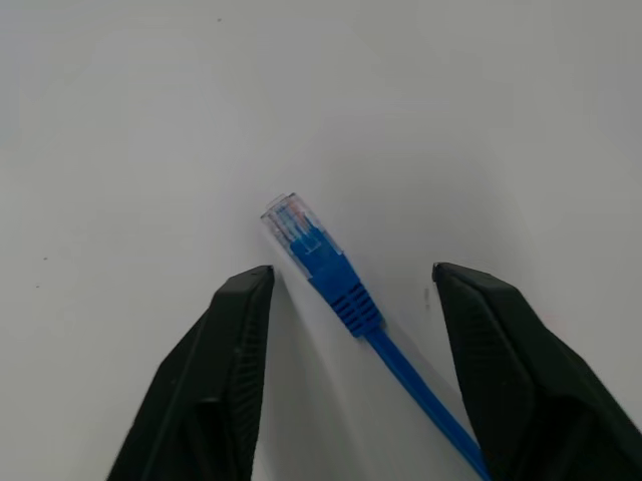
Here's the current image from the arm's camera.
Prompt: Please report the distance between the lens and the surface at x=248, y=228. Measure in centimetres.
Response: 10.9 centimetres

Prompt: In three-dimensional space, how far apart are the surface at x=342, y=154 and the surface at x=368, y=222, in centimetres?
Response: 2.1 centimetres

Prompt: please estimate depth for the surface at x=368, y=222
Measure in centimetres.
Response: 11.2 centimetres

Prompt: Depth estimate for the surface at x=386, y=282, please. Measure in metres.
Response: 0.109 metres

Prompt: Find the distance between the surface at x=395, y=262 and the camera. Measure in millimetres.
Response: 110 millimetres

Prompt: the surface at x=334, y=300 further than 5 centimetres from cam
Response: yes

